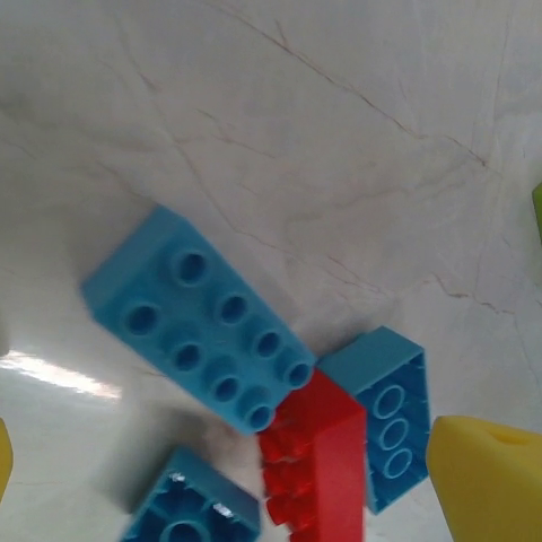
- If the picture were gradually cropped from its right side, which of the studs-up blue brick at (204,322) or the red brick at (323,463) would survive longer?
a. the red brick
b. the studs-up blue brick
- b
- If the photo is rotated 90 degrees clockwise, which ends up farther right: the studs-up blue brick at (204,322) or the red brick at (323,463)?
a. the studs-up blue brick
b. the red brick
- a
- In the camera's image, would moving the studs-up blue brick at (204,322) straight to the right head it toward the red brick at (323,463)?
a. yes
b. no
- a
